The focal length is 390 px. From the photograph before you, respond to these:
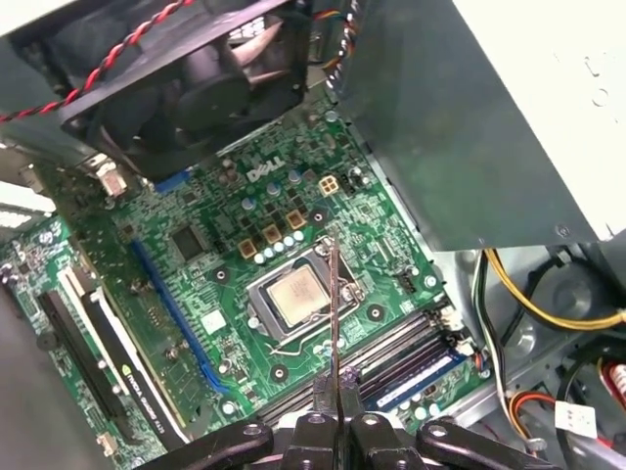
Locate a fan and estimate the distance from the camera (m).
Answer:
(196,78), 0.146 m

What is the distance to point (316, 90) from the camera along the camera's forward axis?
0.875ft

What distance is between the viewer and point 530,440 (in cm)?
23.2

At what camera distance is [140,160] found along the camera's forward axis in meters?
0.18

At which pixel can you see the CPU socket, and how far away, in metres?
(292, 300), 0.252 metres

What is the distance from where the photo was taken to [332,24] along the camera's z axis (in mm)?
211

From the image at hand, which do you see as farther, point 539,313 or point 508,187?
point 539,313

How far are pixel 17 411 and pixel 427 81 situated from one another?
0.880ft

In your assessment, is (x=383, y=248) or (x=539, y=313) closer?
(x=539, y=313)

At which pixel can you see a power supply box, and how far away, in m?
[469, 128], 0.158 m

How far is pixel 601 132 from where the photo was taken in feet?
0.42

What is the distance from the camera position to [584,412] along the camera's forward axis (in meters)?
0.19

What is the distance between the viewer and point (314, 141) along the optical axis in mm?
265

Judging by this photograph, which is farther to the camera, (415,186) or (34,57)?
(415,186)

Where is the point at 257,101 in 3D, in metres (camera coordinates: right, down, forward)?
(-0.028, -0.072, 0.201)

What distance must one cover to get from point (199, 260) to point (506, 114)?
0.20 m

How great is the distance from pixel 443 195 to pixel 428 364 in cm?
10.9

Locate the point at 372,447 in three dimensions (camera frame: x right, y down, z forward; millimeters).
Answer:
(14, 47, 88)

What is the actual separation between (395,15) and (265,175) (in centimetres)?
13.1

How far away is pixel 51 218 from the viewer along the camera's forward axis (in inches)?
9.89
